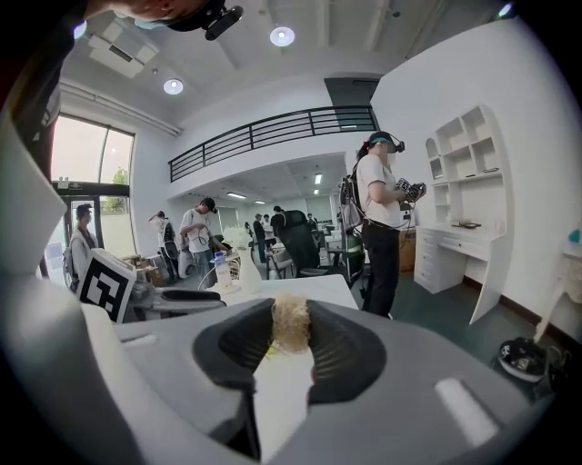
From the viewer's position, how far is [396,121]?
5.938ft

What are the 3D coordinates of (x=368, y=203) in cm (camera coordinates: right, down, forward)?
(51.0, -19.0, 83.4)

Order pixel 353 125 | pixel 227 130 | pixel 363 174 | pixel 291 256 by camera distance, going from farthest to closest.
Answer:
1. pixel 227 130
2. pixel 353 125
3. pixel 291 256
4. pixel 363 174

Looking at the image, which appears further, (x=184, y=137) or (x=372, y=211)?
(x=184, y=137)

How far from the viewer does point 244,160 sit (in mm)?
2969

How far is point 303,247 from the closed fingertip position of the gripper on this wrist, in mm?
1325

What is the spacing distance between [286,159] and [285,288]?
293.6cm

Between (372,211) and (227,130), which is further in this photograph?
(227,130)

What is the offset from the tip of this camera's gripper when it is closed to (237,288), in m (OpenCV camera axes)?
(-0.263, 0.227, 0.525)

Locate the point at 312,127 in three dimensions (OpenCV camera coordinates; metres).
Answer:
(0.496, -2.557, 2.845)

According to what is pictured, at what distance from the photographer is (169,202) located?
3.557 metres

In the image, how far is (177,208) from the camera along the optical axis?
3860mm

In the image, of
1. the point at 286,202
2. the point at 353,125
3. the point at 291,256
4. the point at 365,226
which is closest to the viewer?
the point at 365,226

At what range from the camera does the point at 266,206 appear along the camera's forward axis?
5932mm

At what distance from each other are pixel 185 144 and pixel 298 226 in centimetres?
487.5

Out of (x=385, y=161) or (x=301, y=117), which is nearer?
(x=385, y=161)

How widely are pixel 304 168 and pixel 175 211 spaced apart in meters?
4.486

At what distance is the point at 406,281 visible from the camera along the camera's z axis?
1.502m

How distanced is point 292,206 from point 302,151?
3.328 m

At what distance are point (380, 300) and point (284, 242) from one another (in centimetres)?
93.7

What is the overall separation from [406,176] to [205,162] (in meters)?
4.913

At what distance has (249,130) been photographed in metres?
3.016

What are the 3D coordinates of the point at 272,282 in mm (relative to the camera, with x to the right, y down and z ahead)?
(-100, 259, 674)

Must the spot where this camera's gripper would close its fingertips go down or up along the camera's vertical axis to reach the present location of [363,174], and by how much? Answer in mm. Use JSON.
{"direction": "up", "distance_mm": 419}

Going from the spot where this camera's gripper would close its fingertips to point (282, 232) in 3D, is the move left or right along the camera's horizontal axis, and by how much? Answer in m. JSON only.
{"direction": "left", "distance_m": 0.086}

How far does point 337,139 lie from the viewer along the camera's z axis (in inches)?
104.31

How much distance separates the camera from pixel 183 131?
130.74 inches
